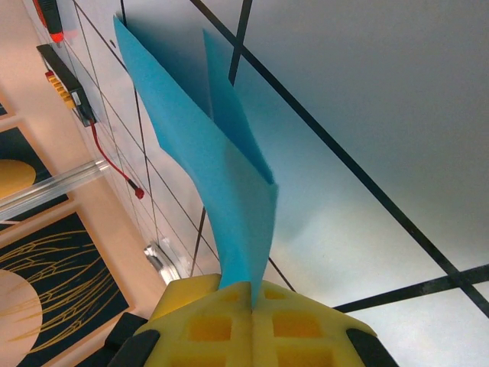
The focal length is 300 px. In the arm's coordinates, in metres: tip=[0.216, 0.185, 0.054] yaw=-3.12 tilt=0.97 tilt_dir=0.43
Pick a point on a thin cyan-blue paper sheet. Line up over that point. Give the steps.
Thin cyan-blue paper sheet: pixel (218, 152)
Spot straight below the gripper: (342, 229)
Error right in the picture ≈ -0.057 m
Error up in the picture ≈ 0.007 m
Picture right, in the arm's axes = (cos(yaw), sin(yaw)) = (cos(-3.12), sin(-3.12)) = (-1.000, -0.022)
Picture up, in the arm's axes = (-sin(yaw), cos(yaw)) = (0.022, -1.000)
Move = error right · picture right + error up · picture up = -0.057 · (-1.000, -0.022) + 0.007 · (0.022, -1.000) = (0.057, -0.006) m
Goal = tip + move = (0.216, 0.185) + (0.057, -0.006) = (0.273, 0.179) m
Distance to move = √(0.057² + (-0.006)²) = 0.057 m
Lined up to begin with (within 0.02 m)? 0.057 ≥ 0.02, so no
